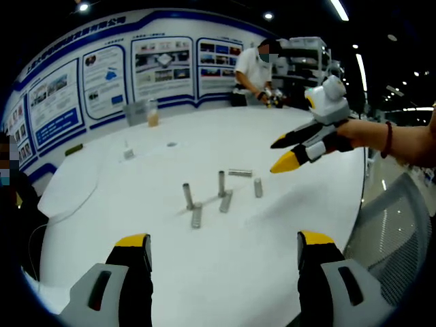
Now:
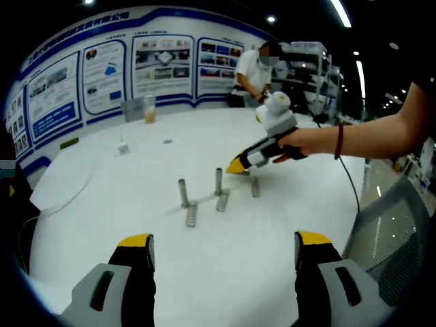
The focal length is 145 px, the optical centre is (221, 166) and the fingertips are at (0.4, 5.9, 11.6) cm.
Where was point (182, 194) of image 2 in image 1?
[187, 197]
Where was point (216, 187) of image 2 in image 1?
[220, 188]
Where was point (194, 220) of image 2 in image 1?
[199, 222]
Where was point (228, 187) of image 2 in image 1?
[231, 189]
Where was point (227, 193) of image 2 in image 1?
[230, 194]
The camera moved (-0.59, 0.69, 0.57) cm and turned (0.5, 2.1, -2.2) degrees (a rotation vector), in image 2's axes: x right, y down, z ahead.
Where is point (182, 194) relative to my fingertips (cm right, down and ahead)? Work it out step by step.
Same point in image 1: (187, 197)
Lens distortion: small
Corrected for the turn = (187, 197) rotated by (-0.5, -2.1, 2.2) degrees = (180, 197)
Shift in y = 197 - 194 = 3 px, too small to triangulate
Estimated depth ≈ 23.6 cm
Right of the camera ≈ -6.5 cm
Down from the camera ≈ 4.7 cm
Offset = (right, down, depth) - fingertips = (-6.5, 4.7, 23.6) - (0.4, 5.9, 11.6) = (-6.9, -1.2, 12.0) cm
Between the fingers? no
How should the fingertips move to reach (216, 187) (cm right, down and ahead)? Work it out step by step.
Same point in image 1: (220, 188)
Lens distortion: small
Corrected for the turn = (220, 188) rotated by (-0.5, -2.1, 2.2) degrees = (214, 189)
Shift in x = 214 - 216 = -2 px, too small to triangulate
Estimated depth ≈ 27.6 cm
Right of the camera = (x - centre x) × depth / focal length = (216 - 221) × 27.6 / 145 = -1.0 cm
Down from the camera = (y - centre y) × depth / focal length = (187 - 166) × 27.6 / 145 = 4.0 cm
Offset = (right, down, depth) - fingertips = (-1.0, 4.0, 27.6) - (0.4, 5.9, 11.6) = (-1.4, -1.9, 16.0) cm
Between the fingers? no
